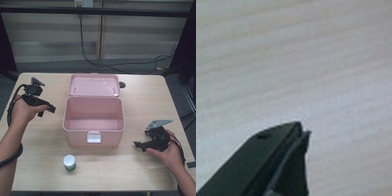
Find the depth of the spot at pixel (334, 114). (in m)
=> 0.207 metres.
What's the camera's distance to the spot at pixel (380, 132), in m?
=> 0.204 metres.
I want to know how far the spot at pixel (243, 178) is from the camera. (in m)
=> 0.079 metres.
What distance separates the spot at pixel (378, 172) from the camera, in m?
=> 0.200 metres.
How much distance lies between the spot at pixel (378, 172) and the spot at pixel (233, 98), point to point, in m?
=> 0.075 metres.
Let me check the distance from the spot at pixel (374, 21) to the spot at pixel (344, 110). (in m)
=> 0.047 metres.
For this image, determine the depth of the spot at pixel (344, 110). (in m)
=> 0.208 metres.
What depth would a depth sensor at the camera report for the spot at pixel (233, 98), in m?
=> 0.213 metres.
